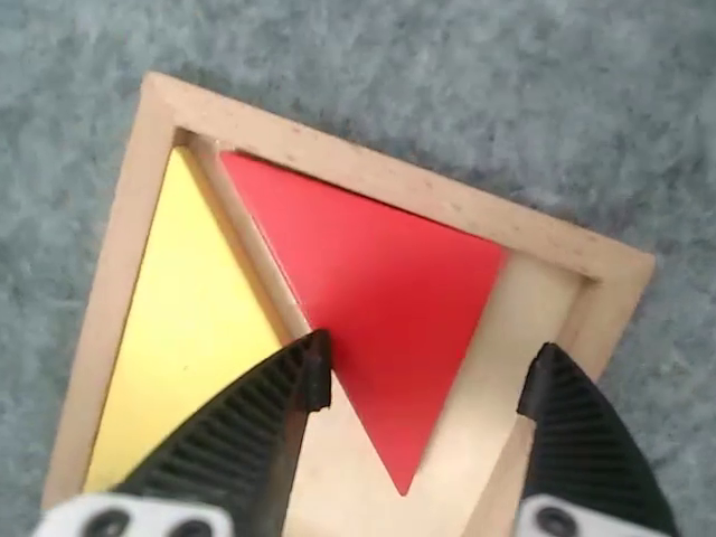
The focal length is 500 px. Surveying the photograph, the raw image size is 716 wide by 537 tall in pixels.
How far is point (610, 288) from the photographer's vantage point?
0.115m

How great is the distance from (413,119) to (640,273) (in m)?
0.062

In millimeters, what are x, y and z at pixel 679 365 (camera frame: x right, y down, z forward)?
(77, 24, 126)

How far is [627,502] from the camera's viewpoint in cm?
7.9

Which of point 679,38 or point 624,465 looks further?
point 679,38

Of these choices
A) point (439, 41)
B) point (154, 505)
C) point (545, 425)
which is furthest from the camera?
point (439, 41)

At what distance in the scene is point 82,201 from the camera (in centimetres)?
12.7

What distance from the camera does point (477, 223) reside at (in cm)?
11.5

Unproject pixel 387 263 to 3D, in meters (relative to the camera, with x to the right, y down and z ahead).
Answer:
(0.004, -0.001, 0.120)

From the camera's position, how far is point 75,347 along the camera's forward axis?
0.136 meters

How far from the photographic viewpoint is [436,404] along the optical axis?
12.8 cm

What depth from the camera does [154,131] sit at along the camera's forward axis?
0.386 ft

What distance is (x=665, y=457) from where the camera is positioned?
13.2cm

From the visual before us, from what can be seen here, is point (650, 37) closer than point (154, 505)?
No

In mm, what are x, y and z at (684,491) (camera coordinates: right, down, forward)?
(84, 59, 134)

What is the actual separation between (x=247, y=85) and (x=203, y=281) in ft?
0.159

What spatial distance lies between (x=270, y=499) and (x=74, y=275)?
0.085 metres

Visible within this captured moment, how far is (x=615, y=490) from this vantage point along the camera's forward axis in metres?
0.081

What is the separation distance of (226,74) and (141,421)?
9.2 cm

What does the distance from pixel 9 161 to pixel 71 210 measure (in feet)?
0.062

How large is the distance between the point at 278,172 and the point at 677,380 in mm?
111

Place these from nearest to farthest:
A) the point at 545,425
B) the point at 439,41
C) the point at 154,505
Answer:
the point at 154,505 < the point at 545,425 < the point at 439,41

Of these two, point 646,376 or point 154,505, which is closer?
point 154,505
